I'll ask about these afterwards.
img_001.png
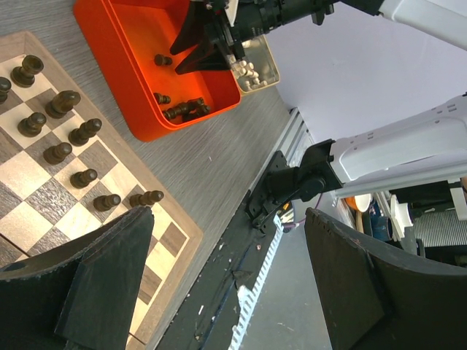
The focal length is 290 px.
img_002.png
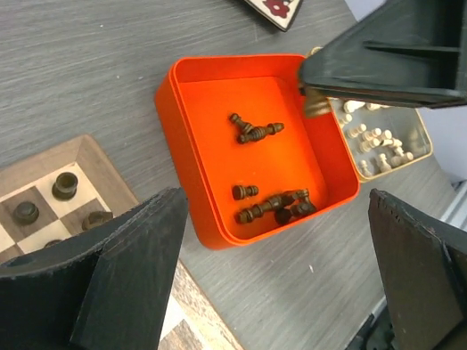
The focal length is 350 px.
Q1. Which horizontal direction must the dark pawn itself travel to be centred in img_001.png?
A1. right

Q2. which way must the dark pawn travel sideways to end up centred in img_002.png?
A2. right

